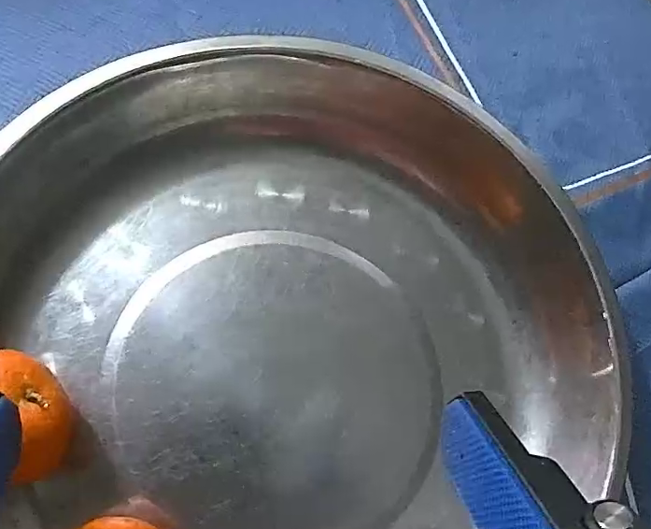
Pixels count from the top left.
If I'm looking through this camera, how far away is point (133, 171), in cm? approximately 19 cm
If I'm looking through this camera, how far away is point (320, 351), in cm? approximately 19 cm
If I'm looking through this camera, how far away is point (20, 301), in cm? approximately 17 cm
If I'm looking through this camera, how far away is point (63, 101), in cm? approximately 16 cm
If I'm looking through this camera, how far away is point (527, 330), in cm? approximately 20 cm
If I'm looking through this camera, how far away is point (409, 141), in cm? approximately 20 cm
